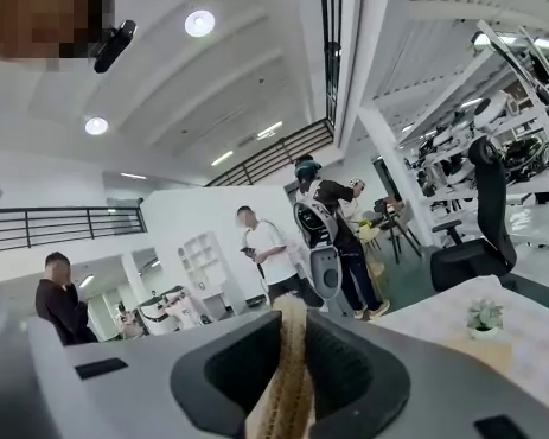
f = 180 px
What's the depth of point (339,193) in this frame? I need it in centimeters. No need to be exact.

The depth is 153 cm.

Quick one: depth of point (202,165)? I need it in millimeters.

Roughly 8445 mm.

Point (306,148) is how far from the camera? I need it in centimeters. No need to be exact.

Point (306,148) sits about 497 cm away.

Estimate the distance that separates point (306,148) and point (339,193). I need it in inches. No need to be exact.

approx 154 in

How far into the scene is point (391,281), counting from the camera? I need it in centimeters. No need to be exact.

Close to 187 cm.

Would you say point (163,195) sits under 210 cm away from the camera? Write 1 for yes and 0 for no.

0

